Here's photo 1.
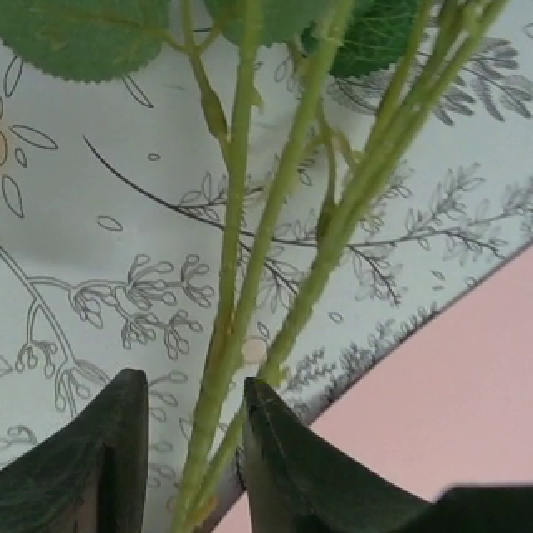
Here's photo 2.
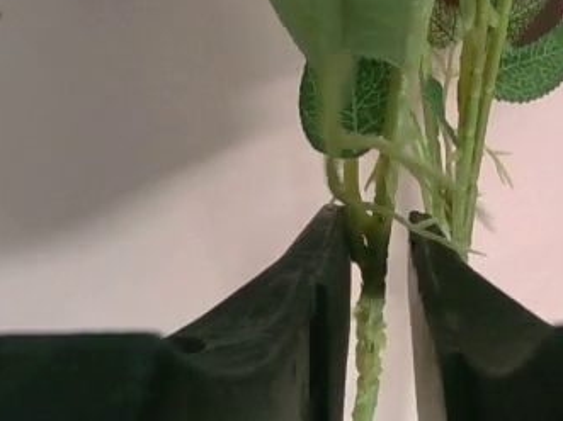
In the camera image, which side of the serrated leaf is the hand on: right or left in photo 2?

left

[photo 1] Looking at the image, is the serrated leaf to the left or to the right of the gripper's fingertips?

left

